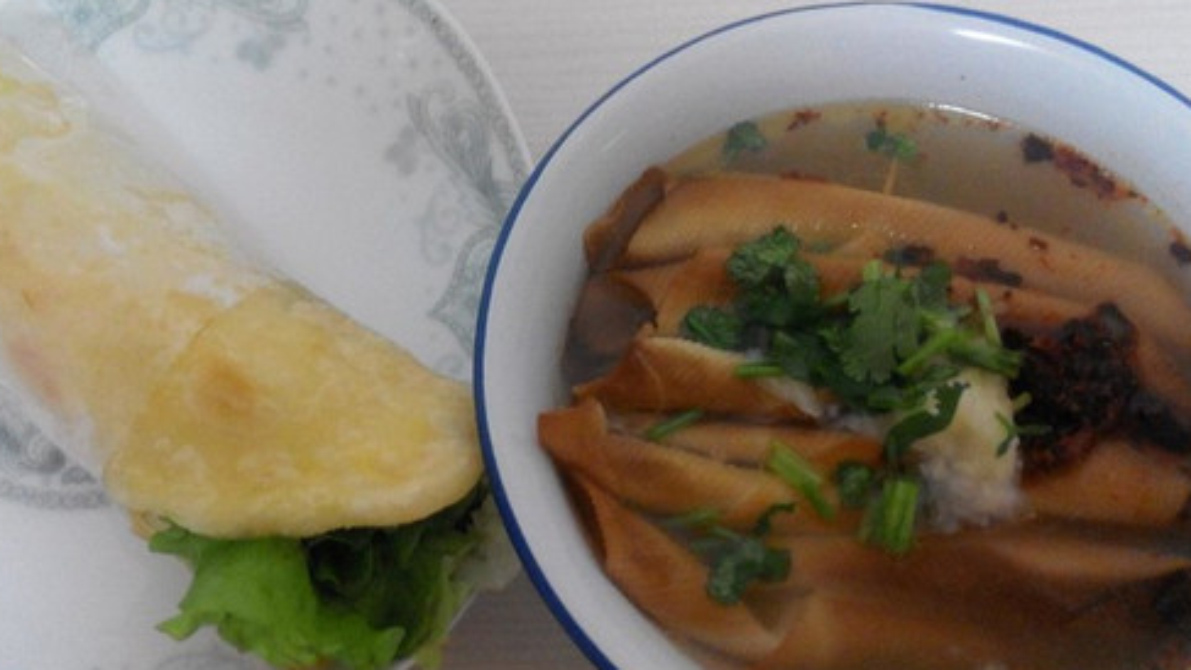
Give the depth of the plastic wrap around roll at pixel column 57, row 245 relative to the camera. [metres] Number only. 0.275
Depth to the green lettuce leaf at pixel column 328, row 590, please. [metres] Number only. 0.263
At what distance from the camera does pixel column 991, row 453 appear? [metres] Number only. 0.237
Compute the depth of pixel column 964, row 575 in camera coordinates. [metres] Number only. 0.239
How much is the distance from the green lettuce leaf at pixel column 328, row 590 to the plastic wrap around roll at pixel column 57, row 245? [metres] Number only. 0.091
